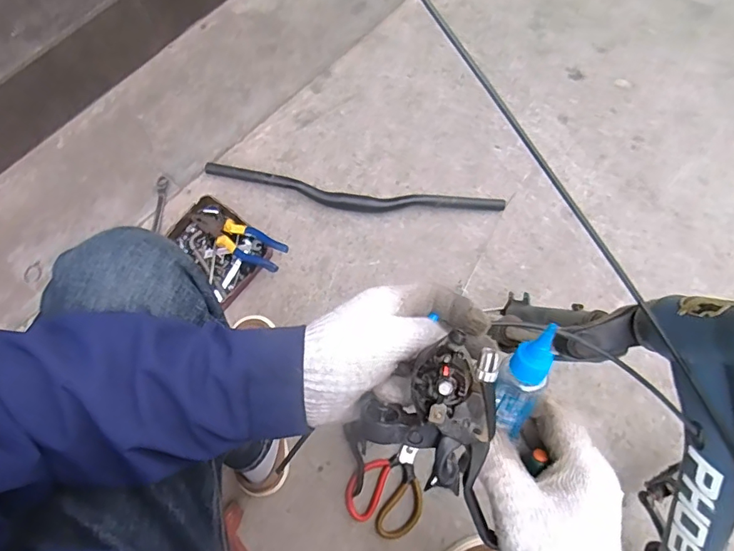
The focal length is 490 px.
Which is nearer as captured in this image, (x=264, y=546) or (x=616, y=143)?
(x=264, y=546)

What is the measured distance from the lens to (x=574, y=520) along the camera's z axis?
0.304 m

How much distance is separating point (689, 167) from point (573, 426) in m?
0.863

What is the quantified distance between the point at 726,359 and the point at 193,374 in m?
0.400

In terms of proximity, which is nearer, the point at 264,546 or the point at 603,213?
the point at 264,546

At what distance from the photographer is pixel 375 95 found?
94.7 cm

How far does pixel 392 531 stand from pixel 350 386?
1.927ft

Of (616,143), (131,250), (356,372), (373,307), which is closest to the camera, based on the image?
(356,372)

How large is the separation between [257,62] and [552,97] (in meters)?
0.596

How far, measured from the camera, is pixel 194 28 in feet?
3.183

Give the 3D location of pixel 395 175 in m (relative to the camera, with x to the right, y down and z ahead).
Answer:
(0.053, -0.190, 0.930)

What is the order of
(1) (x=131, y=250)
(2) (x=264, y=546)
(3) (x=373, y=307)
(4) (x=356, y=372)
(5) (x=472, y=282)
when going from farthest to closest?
(5) (x=472, y=282) > (2) (x=264, y=546) > (1) (x=131, y=250) > (3) (x=373, y=307) > (4) (x=356, y=372)

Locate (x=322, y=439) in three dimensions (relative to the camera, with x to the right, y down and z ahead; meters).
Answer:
(-0.075, 0.271, 0.810)

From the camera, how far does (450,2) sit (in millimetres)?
1040

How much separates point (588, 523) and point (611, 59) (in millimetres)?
981

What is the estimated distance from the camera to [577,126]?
1.007 meters

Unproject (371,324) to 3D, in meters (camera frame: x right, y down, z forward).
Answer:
(0.002, 0.032, 0.326)

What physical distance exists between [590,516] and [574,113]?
2.889 ft

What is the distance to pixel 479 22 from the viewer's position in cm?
103.7

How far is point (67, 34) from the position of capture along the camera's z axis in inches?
31.05

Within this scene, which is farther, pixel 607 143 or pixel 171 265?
pixel 607 143

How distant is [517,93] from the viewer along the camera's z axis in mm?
1016

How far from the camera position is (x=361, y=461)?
792mm
